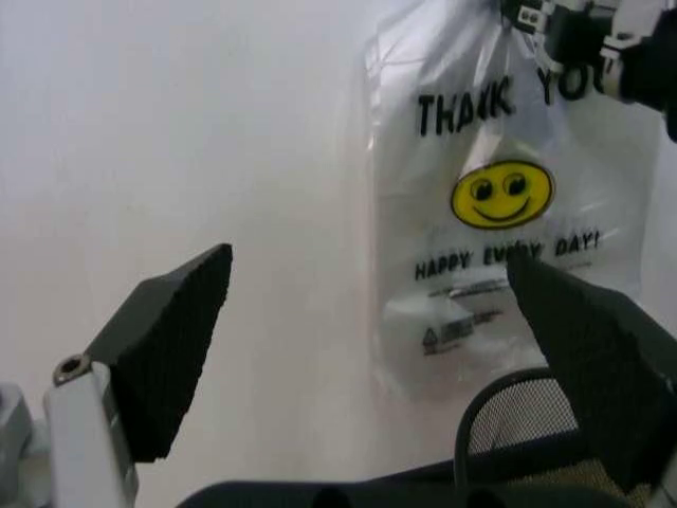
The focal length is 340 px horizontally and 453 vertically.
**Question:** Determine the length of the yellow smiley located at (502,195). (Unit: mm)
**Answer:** Around 116 mm long.

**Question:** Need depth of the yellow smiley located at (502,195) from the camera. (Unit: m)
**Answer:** 0.389 m from the camera.

